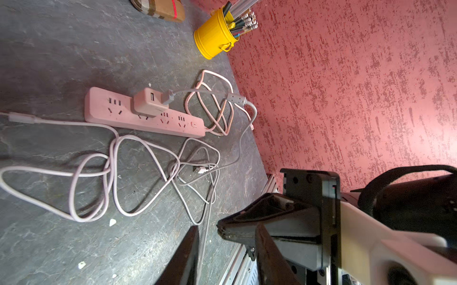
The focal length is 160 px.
Query: What is the Euclidean distance from the gripper fingertips to the white adapter located at (148, 99), in millimeters?
Result: 213 millimetres.
Query: How far sideways must you move the gripper to be aligned with the pink power strip, in millimeters?
Result: 171 millimetres left.
Query: In the wrist camera's image, what's the vertical gap between the pink power strip and the gripper's pointing direction, in millimeters?
Result: 26 millimetres up.
